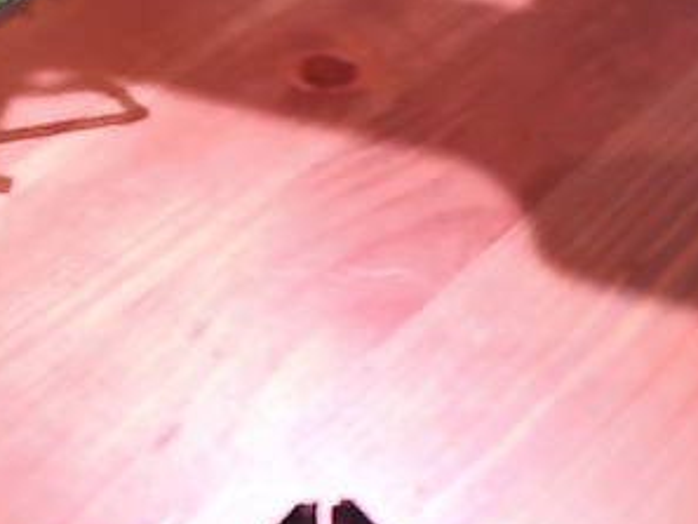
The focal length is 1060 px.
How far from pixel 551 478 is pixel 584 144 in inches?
3.79

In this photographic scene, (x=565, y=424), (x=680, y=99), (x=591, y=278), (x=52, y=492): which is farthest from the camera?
(x=680, y=99)

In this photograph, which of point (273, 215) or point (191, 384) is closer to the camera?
point (191, 384)

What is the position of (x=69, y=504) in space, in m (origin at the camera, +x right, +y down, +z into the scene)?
(-0.059, 0.051, 0.220)

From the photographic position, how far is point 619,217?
286 millimetres

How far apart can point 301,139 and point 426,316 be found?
0.187 ft

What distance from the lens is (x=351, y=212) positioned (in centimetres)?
26.9

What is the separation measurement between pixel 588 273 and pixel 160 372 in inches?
4.43

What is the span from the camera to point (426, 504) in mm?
238

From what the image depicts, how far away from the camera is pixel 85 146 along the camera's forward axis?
26.1 centimetres

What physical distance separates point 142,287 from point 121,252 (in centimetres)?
1.0

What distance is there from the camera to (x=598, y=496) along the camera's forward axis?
0.248 m

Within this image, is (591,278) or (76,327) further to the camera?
(591,278)

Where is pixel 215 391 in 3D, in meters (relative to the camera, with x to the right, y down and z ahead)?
(-0.030, 0.029, 0.239)

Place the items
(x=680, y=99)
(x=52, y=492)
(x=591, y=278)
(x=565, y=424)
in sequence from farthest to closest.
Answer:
(x=680, y=99) → (x=591, y=278) → (x=565, y=424) → (x=52, y=492)

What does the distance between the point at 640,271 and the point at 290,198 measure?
0.093 meters

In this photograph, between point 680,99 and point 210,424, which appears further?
point 680,99

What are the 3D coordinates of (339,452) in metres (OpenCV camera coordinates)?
(-0.002, 0.043, 0.239)

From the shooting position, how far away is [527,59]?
0.305m

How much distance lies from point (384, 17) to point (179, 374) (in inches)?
4.82

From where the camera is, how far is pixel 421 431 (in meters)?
0.246

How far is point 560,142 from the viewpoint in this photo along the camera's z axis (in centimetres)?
29.4

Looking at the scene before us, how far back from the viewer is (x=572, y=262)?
0.276 metres
